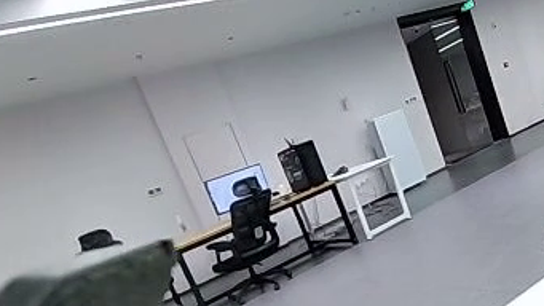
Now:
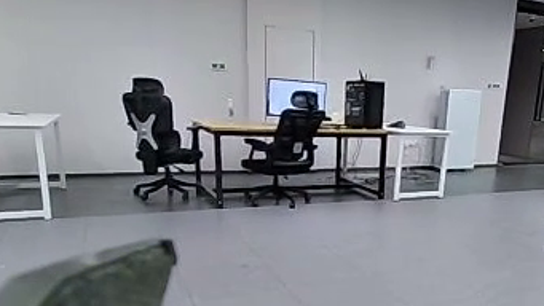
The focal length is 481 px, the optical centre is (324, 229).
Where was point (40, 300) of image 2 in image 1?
on the gripper
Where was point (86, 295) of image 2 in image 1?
on the gripper
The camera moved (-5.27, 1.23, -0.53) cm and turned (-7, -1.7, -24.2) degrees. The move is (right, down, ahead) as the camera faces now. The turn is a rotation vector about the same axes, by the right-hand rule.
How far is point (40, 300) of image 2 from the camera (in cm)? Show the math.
Match in image 1: it moves with the camera, so can't triangulate
Depth by eye ≈ 6.2 cm
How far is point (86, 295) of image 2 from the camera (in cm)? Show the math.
Match in image 1: it moves with the camera, so can't triangulate
Depth by eye ≈ 7.0 cm
